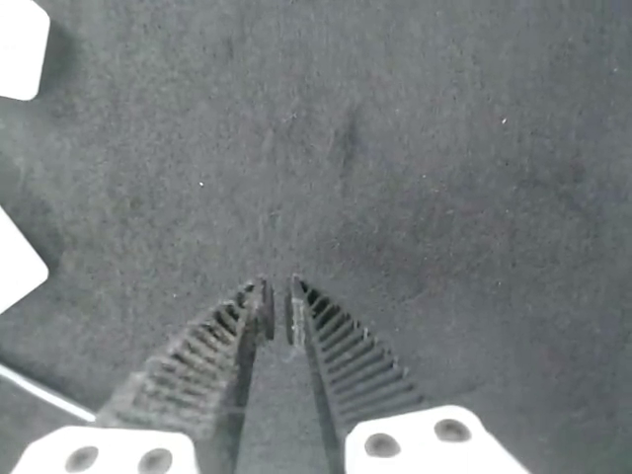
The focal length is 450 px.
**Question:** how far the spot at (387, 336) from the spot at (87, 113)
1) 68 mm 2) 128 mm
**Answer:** 2

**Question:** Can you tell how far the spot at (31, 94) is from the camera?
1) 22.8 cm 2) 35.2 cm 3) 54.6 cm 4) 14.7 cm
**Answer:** 4

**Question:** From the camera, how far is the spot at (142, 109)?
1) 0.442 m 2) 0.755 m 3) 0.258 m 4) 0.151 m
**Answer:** 4

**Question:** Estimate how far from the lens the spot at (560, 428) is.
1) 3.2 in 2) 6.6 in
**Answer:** 2

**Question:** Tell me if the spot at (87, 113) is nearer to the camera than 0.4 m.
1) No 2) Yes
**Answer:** 2

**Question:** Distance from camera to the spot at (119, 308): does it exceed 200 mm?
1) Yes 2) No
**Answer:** 2

